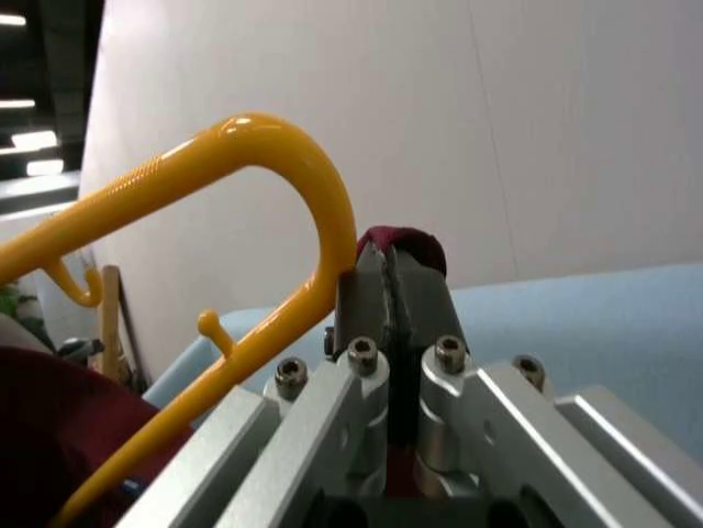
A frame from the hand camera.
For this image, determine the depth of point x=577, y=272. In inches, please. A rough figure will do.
19 in.
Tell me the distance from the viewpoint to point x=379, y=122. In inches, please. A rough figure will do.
26 in.
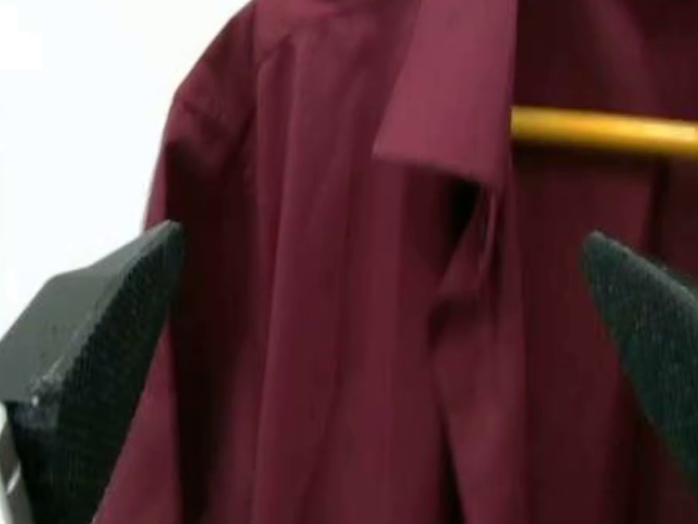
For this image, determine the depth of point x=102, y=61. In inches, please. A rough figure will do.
20 in.
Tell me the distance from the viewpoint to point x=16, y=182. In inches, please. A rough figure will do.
19 in.
